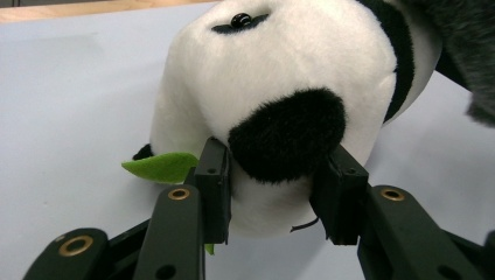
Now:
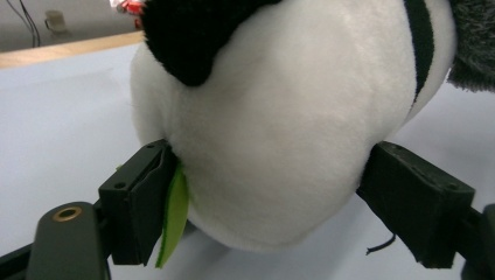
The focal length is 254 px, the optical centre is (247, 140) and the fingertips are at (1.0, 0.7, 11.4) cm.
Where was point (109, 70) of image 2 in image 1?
[93, 34]
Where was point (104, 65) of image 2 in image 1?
[89, 29]
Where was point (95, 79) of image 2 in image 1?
[80, 42]
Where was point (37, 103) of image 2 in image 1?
[24, 59]
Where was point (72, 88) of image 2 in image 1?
[58, 48]
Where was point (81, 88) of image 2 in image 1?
[66, 49]
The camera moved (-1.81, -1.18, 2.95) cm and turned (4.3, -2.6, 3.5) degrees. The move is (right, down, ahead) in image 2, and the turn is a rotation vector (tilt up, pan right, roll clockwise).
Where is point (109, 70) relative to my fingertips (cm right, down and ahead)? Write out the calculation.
Match in image 1: (93, 34)
Lens distortion: small
Without the rotation = (93, 34) rotated by (-4.3, 2.6, -3.5) degrees = (107, 67)
Disparity in y = 67 − 70 = -3 px, too small to triangulate
Depth ≈ 23.8 cm
Right of the camera ≈ -13.1 cm
Down from the camera ≈ -6.6 cm
From the fingertips = (right, down, depth) − fingertips = (-13.1, -6.6, 23.8) − (1.0, 0.7, 11.4) = (-14.1, -7.3, 12.4) cm
Would closing now pinch that exact spot? no
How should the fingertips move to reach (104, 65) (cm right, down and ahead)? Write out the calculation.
Match in image 1: (89, 29)
Lens distortion: small
Without the rotation = (89, 29) rotated by (-4.3, 2.6, -3.5) degrees = (103, 62)
Disparity in y = 62 − 65 = -3 px, too small to triangulate
Depth ≈ 24.2 cm
Right of the camera ≈ -13.8 cm
Down from the camera ≈ -7.2 cm
From the fingertips = (right, down, depth) − fingertips = (-13.8, -7.2, 24.2) − (1.0, 0.7, 11.4) = (-14.8, -7.9, 12.8) cm
Would closing now pinch that exact spot? no
